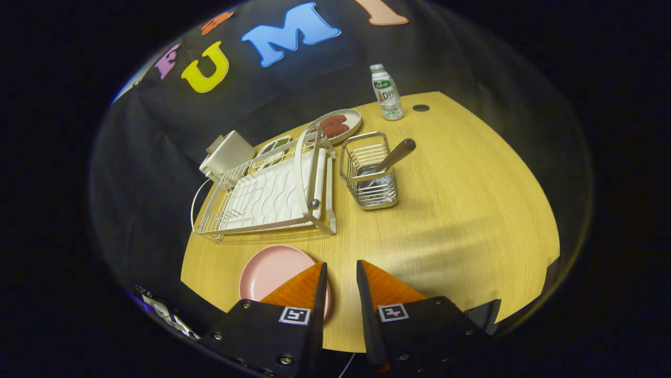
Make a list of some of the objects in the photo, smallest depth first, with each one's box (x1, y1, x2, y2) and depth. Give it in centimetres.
utensil with brown handle: [360, 138, 416, 188]; 13.8 cm
pink plate: [239, 245, 330, 318]; 27.8 cm
clear plastic bottle: [370, 64, 404, 120]; 34.1 cm
white dish rack: [190, 125, 336, 242]; 41.6 cm
white plate: [310, 109, 361, 144]; 49.9 cm
white toaster: [199, 130, 255, 183]; 53.9 cm

